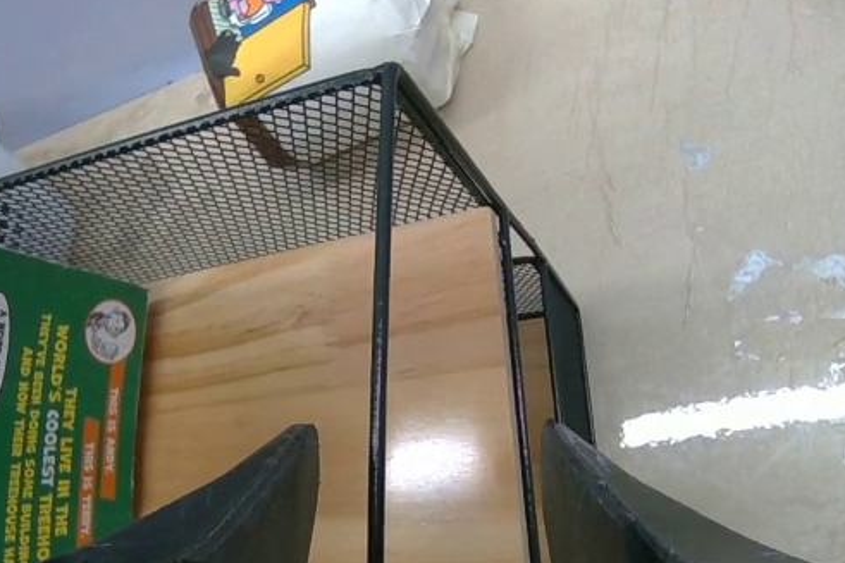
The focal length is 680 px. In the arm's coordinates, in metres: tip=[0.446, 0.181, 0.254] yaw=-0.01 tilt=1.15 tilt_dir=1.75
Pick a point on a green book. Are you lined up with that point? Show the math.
Green book: at (7, 353)
Where the gripper would land if lowered straight down: (511, 462)
Error right in the picture ~ -0.140 m
Error up in the picture ~ 0.032 m
Picture right, in the arm's axes = (cos(yaw), sin(yaw)) = (cos(-0.01), sin(-0.01)) = (1.000, -0.010)
Picture up, in the arm's axes = (-sin(yaw), cos(yaw)) = (0.010, 1.000)
Move = error right * picture right + error up * picture up = -0.140 * (1.000, -0.010) + 0.032 * (0.010, 1.000) = (-0.140, 0.033) m
Goal = tip + move = (0.446, 0.181) + (-0.140, 0.033) = (0.306, 0.214) m
Length of the move = sqrt((-0.140)**2 + 0.033**2) = 0.144 m
Lined up (within 0.02 m)? 0.144 >= 0.02, so no
